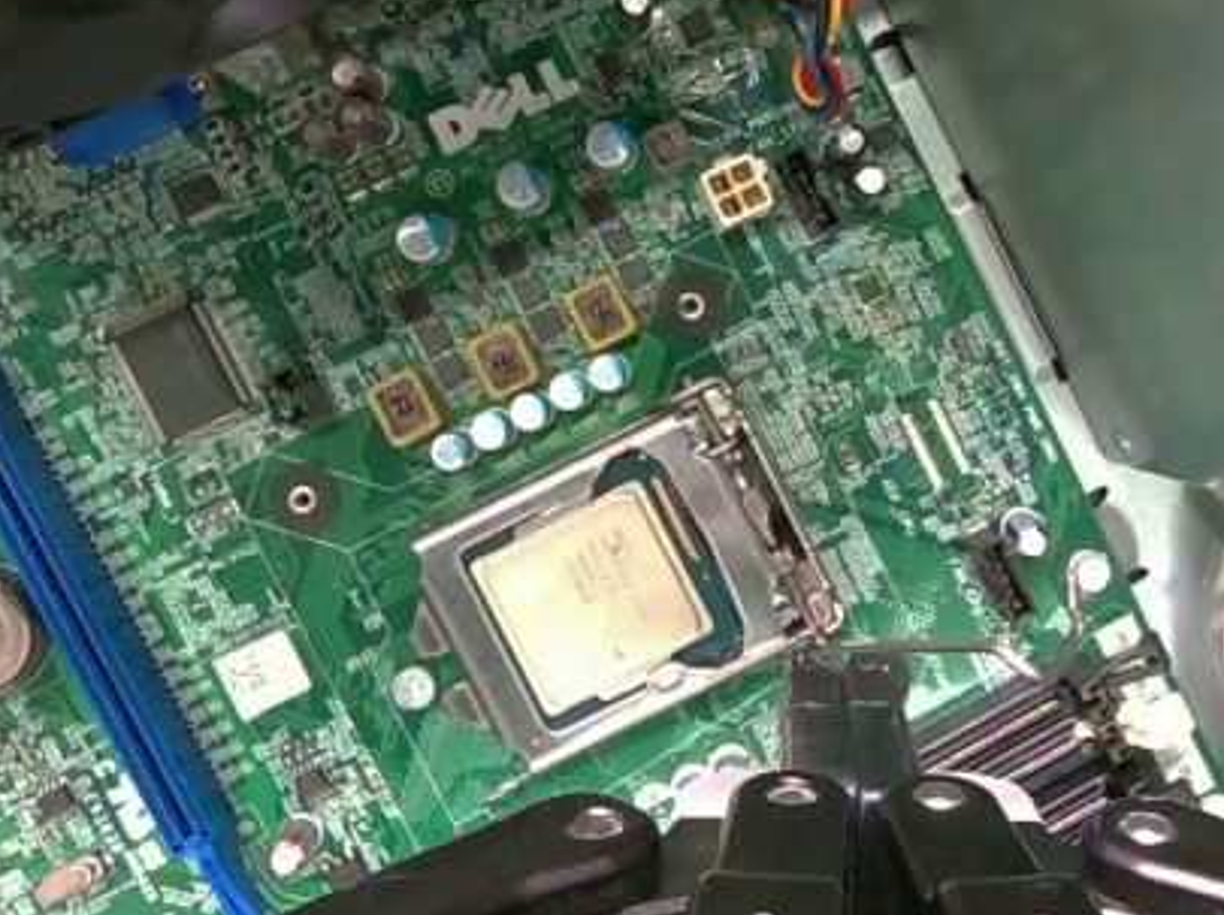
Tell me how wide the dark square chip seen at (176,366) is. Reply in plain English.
Measured across, the dark square chip seen at (176,366) comes to 0.7 inches.
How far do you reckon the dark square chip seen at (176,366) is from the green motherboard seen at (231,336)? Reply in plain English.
The estimated distance from the green motherboard seen at (231,336) to the dark square chip seen at (176,366) is 0.4 inches.
